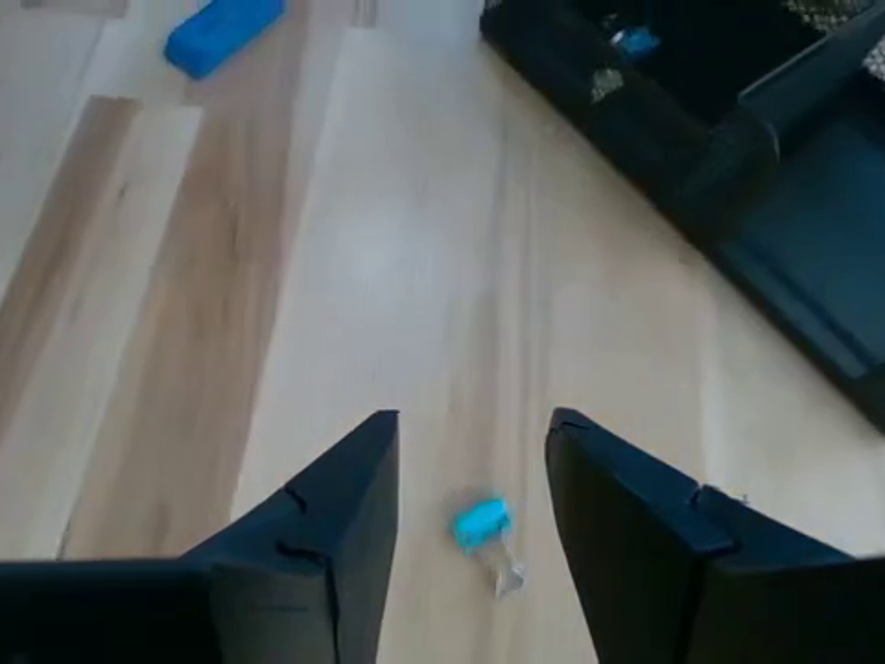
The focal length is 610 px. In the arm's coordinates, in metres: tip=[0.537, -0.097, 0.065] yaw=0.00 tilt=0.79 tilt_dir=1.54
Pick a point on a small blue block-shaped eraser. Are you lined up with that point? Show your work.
Small blue block-shaped eraser: pixel (483, 522)
Going straight down, the gripper lands at: (456, 497)
Offset right in the picture ~ 0.006 m
Offset up in the picture ~ -0.008 m
Picture right, in the arm's axes = (cos(yaw), sin(yaw)) = (cos(0.00), sin(0.00)) = (1.000, 0.000)
Picture up, in the arm's axes = (-sin(yaw), cos(yaw)) = (0.000, 1.000)
Move = offset right * picture right + offset up * picture up = 0.006 * (1.000, 0.000) + (-0.008) * (0.000, 1.000) = (0.006, -0.008) m
Target = tip + move = (0.537, -0.097) + (0.006, -0.008) = (0.543, -0.105) m
Length of the move = sqrt(0.006**2 + (-0.008)**2) = 0.010 m
Lined up (within 0.02 m)? 0.010 < 0.02, so yes
